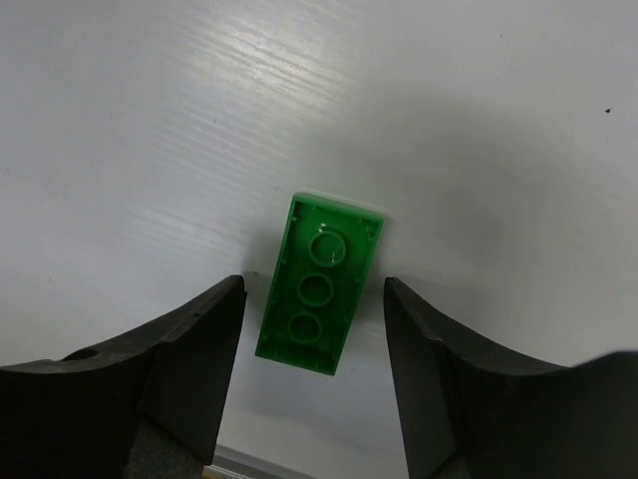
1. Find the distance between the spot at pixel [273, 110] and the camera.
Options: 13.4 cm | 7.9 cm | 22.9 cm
13.4 cm
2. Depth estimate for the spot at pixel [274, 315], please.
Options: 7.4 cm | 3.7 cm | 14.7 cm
14.7 cm
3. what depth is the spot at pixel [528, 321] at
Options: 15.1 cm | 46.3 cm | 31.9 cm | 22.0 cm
15.1 cm
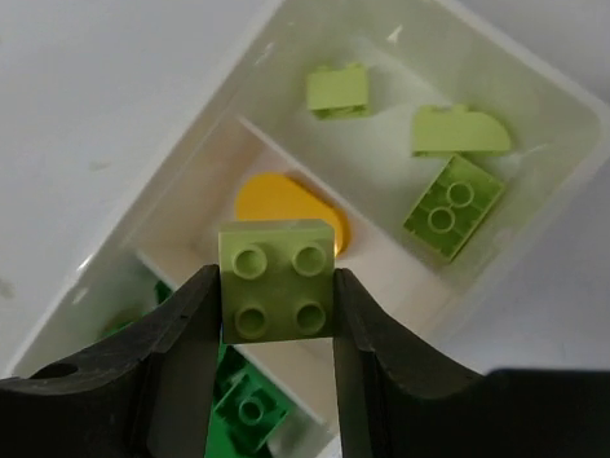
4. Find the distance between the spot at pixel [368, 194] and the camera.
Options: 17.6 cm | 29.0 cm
29.0 cm
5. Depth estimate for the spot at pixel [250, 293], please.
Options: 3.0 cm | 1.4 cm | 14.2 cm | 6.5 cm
14.2 cm
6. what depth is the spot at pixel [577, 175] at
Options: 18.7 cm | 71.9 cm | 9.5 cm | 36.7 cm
18.7 cm
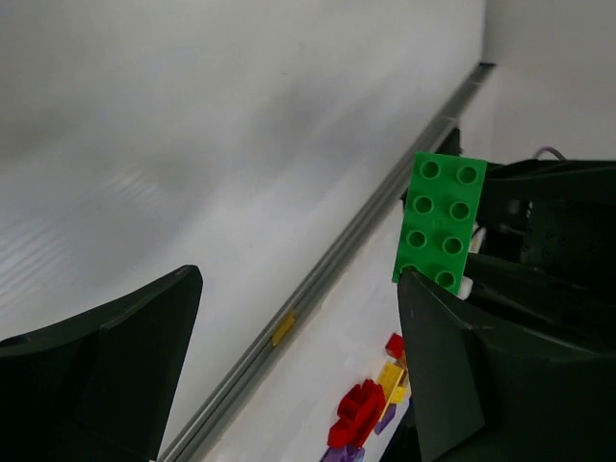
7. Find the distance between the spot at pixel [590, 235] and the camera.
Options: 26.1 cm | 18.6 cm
18.6 cm
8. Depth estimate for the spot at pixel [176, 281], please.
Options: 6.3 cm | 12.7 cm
12.7 cm
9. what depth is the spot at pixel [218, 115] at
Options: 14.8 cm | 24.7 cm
24.7 cm
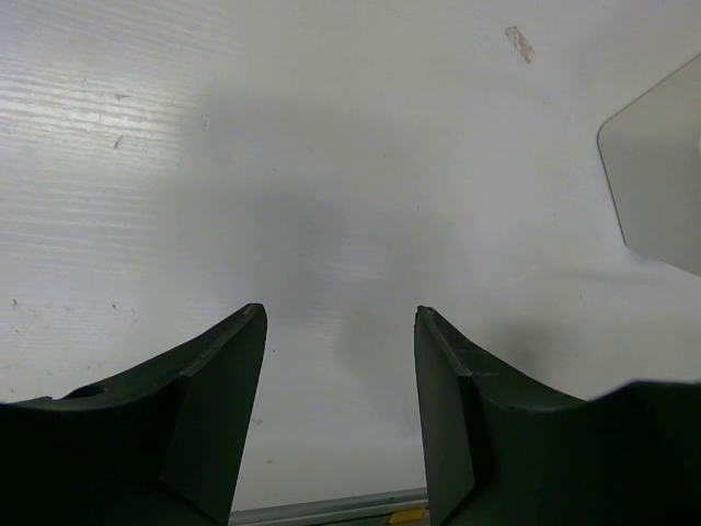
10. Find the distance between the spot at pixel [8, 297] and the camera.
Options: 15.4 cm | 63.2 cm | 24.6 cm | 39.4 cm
24.6 cm
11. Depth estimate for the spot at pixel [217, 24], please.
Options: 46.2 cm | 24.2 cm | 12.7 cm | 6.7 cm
24.2 cm
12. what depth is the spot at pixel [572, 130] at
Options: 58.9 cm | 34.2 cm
34.2 cm
